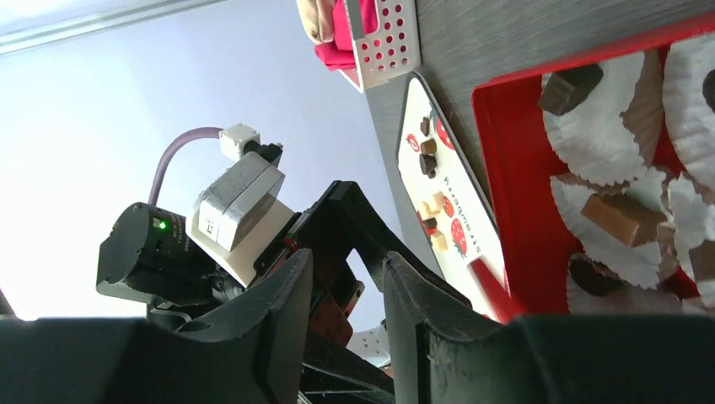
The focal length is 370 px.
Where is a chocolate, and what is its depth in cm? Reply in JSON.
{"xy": [616, 212], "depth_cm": 19.5}
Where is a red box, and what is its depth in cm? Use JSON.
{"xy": [540, 244], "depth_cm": 25.3}
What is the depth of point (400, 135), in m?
0.627
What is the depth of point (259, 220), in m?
0.217
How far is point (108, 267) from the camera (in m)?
0.235
